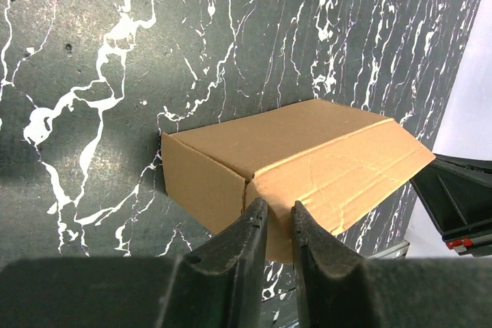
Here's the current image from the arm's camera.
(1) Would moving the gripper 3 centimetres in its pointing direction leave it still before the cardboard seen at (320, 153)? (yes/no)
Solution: Yes
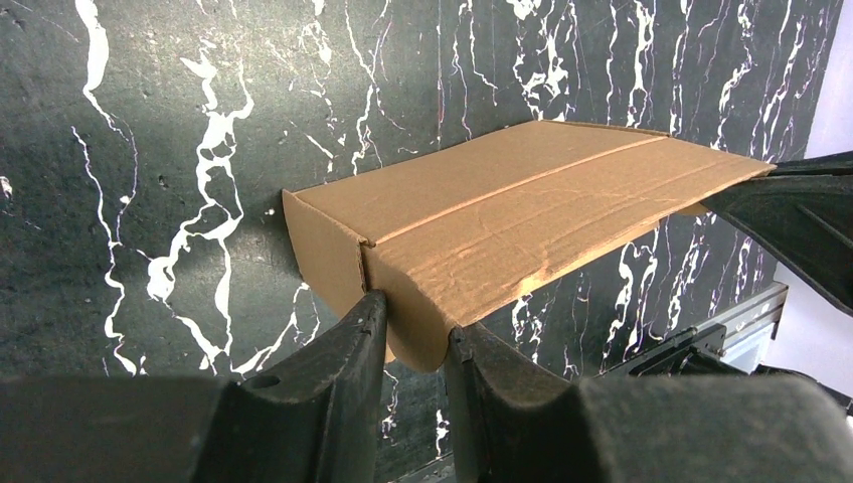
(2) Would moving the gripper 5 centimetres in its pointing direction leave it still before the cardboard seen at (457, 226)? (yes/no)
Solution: No
